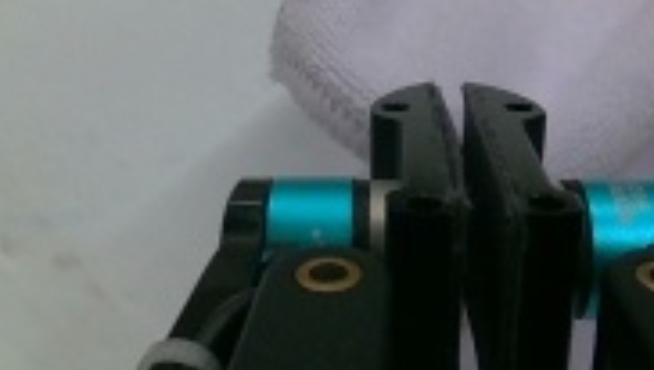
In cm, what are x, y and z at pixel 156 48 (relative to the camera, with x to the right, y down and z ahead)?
(-4.5, -3.7, 20.9)

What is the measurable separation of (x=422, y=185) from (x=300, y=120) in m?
0.11

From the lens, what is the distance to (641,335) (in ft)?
0.21

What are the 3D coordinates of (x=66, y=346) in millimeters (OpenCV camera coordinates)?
(-53, 32, 165)

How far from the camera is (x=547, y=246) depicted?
0.08m

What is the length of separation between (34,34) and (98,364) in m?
0.10

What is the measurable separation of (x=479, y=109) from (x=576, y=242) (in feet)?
0.10

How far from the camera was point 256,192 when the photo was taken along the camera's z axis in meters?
0.09

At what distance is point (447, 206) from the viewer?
3.18 inches

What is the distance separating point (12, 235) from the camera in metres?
0.18

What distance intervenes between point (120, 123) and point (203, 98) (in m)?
0.02

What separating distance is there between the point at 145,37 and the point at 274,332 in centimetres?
16.1

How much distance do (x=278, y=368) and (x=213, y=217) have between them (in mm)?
120

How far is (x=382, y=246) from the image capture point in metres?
0.08

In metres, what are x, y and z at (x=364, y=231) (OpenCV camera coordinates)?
(0.004, 0.005, 0.084)

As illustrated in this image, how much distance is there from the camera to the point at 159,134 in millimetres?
193

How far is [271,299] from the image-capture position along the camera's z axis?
6.9 cm

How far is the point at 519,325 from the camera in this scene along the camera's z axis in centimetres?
8.1
